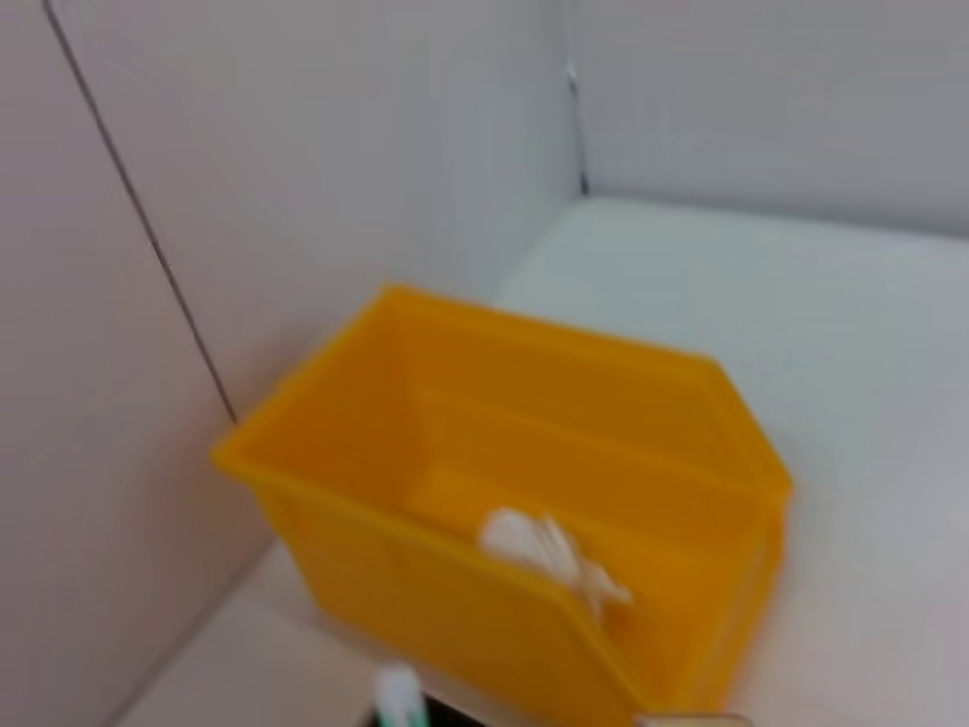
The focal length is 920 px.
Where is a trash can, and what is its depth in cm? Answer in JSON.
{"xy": [380, 456], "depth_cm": 49.4}
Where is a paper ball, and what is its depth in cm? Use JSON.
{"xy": [545, 550], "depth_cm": 43.7}
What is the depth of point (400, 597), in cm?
40.4
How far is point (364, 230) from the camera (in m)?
0.541
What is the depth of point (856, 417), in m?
0.518
